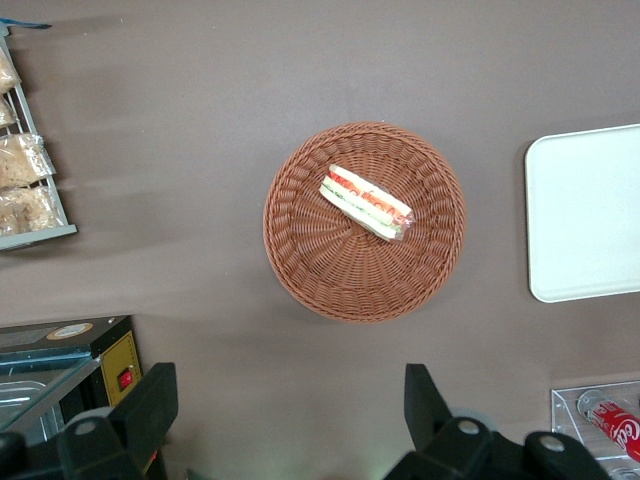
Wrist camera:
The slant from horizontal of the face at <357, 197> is 45 degrees.
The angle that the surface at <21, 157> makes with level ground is 4 degrees.
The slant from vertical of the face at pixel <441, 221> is 36 degrees.
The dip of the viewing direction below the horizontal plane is 81 degrees.
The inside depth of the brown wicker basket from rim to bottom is 46 mm.
